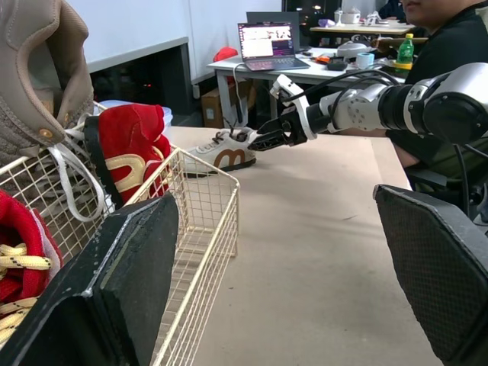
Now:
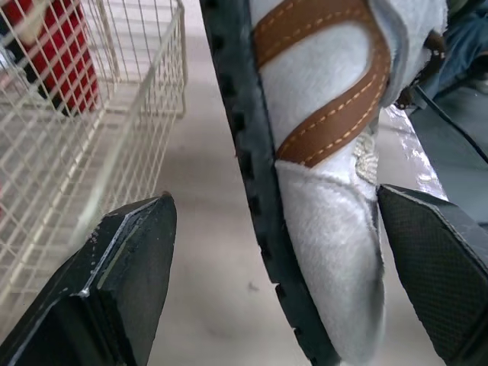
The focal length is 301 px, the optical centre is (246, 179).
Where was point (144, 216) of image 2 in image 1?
on the gripper
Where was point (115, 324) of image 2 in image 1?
on the gripper
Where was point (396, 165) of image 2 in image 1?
hidden
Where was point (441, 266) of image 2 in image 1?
on the gripper
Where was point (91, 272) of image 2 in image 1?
on the gripper
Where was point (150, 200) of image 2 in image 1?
on the gripper
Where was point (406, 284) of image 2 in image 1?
on the gripper
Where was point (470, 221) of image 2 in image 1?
on the gripper
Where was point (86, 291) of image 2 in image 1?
on the gripper
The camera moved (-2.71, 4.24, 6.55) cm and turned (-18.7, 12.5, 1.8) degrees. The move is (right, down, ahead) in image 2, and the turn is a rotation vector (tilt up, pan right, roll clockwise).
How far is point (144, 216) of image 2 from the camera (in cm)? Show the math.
Same point in image 1: it moves with the camera, so can't triangulate
Estimated depth ≈ 7.6 cm
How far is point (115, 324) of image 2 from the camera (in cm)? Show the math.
Same point in image 1: it moves with the camera, so can't triangulate
Estimated depth ≈ 5.8 cm
